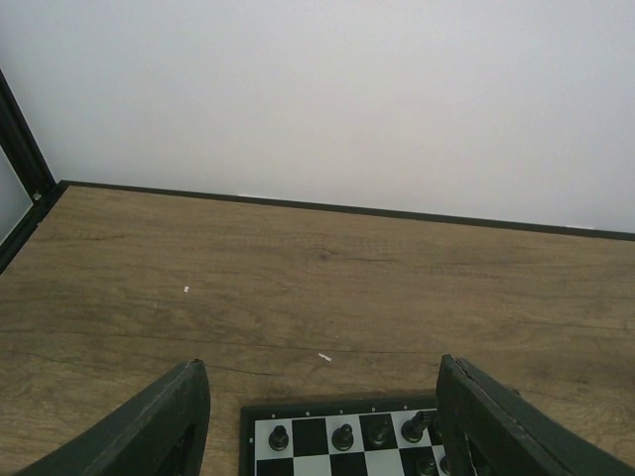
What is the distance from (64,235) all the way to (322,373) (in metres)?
0.375

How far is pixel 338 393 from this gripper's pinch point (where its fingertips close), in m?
0.322

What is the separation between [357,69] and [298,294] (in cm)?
28.0

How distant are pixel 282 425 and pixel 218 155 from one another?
14.74 inches

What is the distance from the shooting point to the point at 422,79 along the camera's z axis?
1.556 feet

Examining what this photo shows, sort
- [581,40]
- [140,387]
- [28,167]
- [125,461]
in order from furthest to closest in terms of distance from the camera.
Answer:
[28,167]
[581,40]
[140,387]
[125,461]

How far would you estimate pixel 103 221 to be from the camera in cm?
52.2

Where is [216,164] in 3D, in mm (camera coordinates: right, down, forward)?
(-153, -113, 568)

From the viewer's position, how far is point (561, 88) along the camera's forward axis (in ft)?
1.567

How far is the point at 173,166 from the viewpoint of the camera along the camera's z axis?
571mm

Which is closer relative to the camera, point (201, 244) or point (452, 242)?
point (201, 244)

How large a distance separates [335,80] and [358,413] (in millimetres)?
377

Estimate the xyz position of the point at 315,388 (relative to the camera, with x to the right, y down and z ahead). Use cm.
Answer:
(-0.7, 15.0, 39.5)

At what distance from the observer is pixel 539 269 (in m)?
0.546

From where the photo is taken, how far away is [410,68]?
464 mm

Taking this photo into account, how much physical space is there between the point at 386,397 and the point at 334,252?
20.2 cm

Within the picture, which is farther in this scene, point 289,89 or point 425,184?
point 425,184

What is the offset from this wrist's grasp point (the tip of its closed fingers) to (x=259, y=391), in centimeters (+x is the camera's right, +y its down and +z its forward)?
(-6.3, 11.5, 29.2)

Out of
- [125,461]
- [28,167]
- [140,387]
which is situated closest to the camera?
[125,461]

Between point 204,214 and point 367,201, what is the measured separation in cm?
24.7

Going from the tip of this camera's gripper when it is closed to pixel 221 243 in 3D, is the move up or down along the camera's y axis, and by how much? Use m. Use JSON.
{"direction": "up", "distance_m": 0.032}

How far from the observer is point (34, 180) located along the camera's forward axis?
1.869 ft

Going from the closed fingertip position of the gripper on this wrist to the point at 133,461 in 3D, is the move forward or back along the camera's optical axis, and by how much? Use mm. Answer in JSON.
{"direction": "back", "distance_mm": 35}

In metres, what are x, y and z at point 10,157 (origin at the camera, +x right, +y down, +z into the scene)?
(-0.433, -0.117, 0.535)

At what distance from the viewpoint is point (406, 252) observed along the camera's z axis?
543mm

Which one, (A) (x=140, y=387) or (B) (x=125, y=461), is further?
(A) (x=140, y=387)

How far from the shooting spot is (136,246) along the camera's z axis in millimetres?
498
